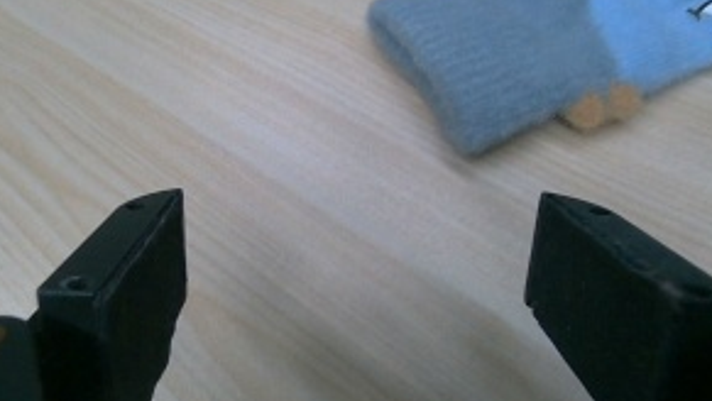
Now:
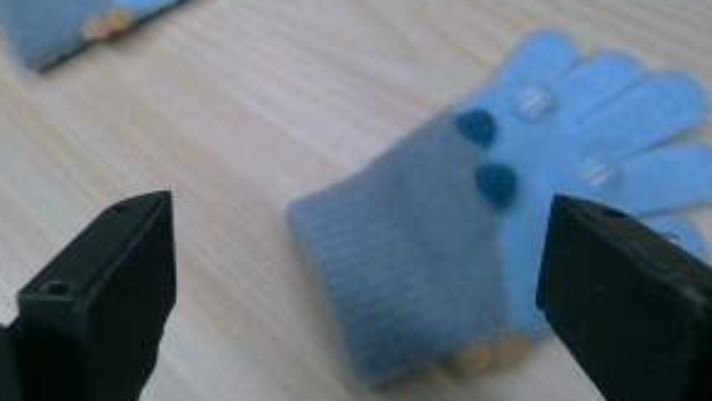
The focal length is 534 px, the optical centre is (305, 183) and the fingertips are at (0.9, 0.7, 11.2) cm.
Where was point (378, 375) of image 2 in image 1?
[488, 131]
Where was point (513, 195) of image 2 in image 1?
out of view
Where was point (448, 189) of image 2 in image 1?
out of view
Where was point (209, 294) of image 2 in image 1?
[295, 108]
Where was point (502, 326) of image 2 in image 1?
[612, 77]
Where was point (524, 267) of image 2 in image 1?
[625, 30]
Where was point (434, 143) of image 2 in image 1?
out of view
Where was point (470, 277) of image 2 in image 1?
[570, 42]
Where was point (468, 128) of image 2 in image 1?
out of view
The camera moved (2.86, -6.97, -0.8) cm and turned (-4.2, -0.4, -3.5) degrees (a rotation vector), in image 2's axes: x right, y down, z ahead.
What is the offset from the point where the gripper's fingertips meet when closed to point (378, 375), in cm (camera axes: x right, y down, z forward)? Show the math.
Same point in image 1: (488, 131)
Lens distortion: small
With the camera's turn undone = (488, 131) rotated by (4.2, 0.4, 3.5) degrees = (498, 103)
Disparity in y = 103 - 375 = -272 px
Pixels from centre = 103 - 183 = -80 px
Depth = (focal length * move down - pixels from centre * move ahead) / disparity = (534 * (-6.97) - (-80) * (-0.8)) / (-272) = (-3721.98 - 64) / (-272) = -3785.98 / (-272) = 13.9 cm
Right of the camera = (x - centre x) * depth / focal length = (378 - 305) * 13.9 / 534 = 1.9 cm
Down from the camera = (y - centre y) * depth / focal length = (375 - 183) * 13.9 / 534 = 5.0 cm
From the fingertips = (right, down, depth) - fingertips = (1.9, 5.0, 13.9) - (0.9, 0.7, 11.2) = (1.0, 4.3, 2.7) cm
Between the fingers? no
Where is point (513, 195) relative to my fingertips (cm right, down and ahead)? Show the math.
Same point in image 1: out of view, so can't triangulate
Depth ≈ 15.1 cm
Right of the camera = (x - centre x) * depth / focal length = (513 - 305) * 15.1 / 534 = 5.9 cm
Down from the camera = (y - centre y) * depth / focal length = (195 - 183) * 15.1 / 534 = 0.3 cm
From the fingertips = (right, down, depth) - fingertips = (5.9, 0.3, 15.1) - (0.9, 0.7, 11.2) = (5.0, -0.4, 3.9) cm
Between the fingers? no
